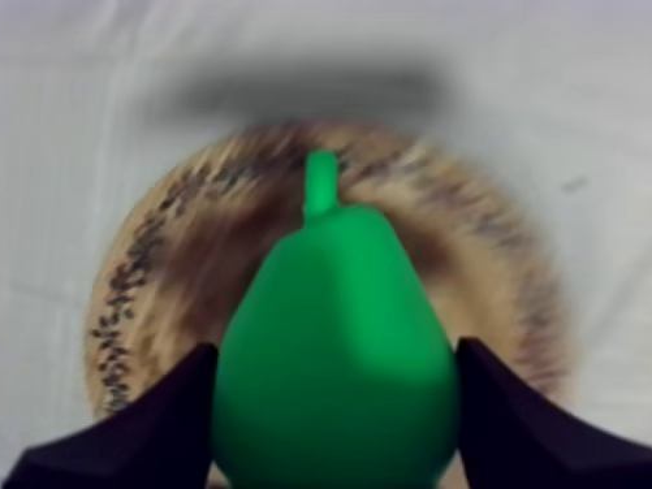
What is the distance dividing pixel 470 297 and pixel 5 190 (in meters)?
0.320

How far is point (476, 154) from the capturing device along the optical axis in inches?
11.12

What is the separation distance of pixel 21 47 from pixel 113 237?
0.529 feet

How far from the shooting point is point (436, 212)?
280 millimetres

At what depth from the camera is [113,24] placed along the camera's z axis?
290mm

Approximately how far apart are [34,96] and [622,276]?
0.410 metres

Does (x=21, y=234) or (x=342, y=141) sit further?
(x=21, y=234)

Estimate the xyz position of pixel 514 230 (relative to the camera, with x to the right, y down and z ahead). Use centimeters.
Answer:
(10.7, -0.8, 27.3)

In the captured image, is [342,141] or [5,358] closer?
[342,141]

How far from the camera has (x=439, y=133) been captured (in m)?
0.283

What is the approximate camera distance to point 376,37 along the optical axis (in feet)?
0.919

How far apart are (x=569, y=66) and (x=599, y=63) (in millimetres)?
23

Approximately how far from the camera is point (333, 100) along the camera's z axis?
0.936 feet

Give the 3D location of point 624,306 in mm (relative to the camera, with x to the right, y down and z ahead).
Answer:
(190, 40, 283)

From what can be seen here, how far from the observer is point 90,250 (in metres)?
0.304

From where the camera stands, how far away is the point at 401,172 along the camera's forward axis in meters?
0.278

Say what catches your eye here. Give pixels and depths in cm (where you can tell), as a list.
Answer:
- round wooden board (165, 260): 29.5 cm
- pear (332, 356)
